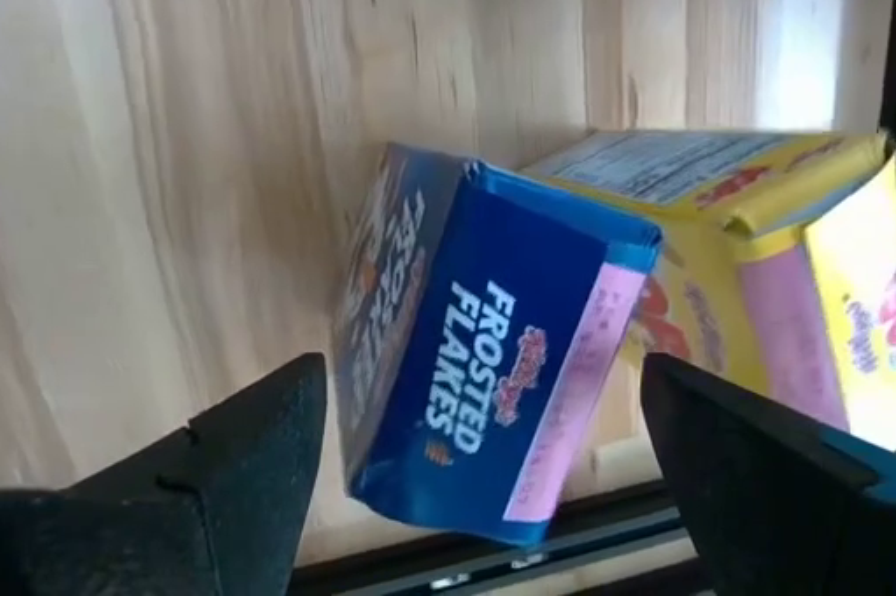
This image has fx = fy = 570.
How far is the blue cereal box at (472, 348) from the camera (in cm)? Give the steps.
True span ≈ 6.4 cm
Edges: (414, 525), (529, 179)
Span in pixels = √((529 − 414)² + (525 − 179)²) = 365 px
Distance = focal length × true span ÷ span in pixels = 570 × 6.4 ÷ 365 = 10.0 cm
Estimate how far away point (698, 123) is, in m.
0.23
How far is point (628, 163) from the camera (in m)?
0.17
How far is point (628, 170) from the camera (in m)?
0.16
